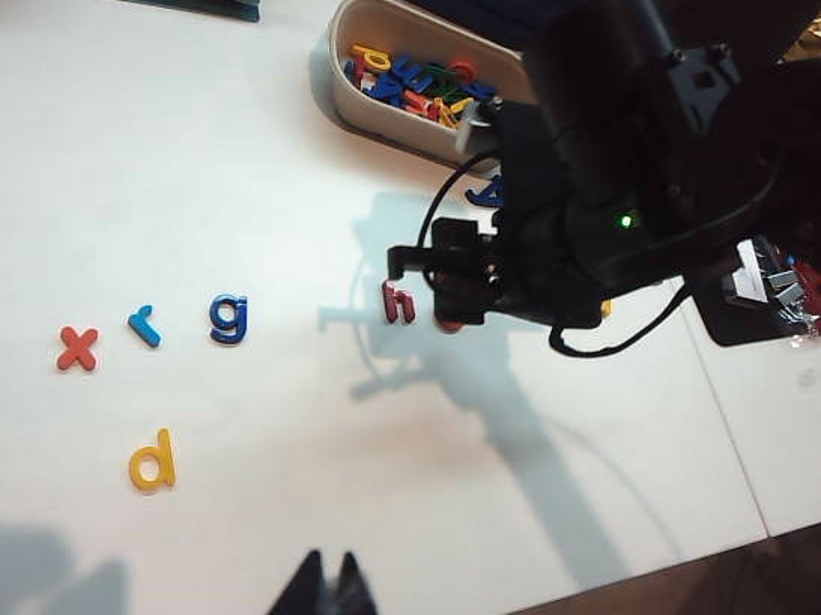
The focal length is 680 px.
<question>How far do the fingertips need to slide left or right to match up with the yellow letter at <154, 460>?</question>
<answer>12.9cm left</answer>
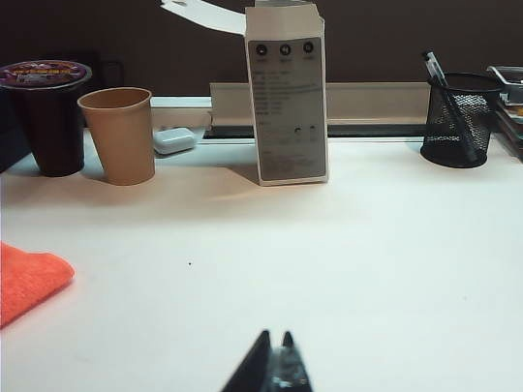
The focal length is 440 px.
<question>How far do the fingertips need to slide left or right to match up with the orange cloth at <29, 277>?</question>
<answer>20.7cm left</answer>
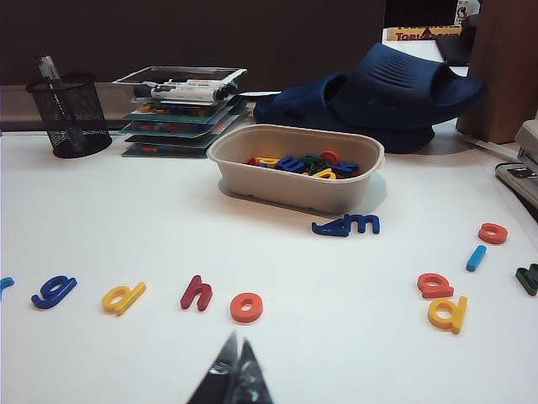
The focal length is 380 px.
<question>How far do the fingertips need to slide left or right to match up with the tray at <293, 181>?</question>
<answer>2.3cm right</answer>
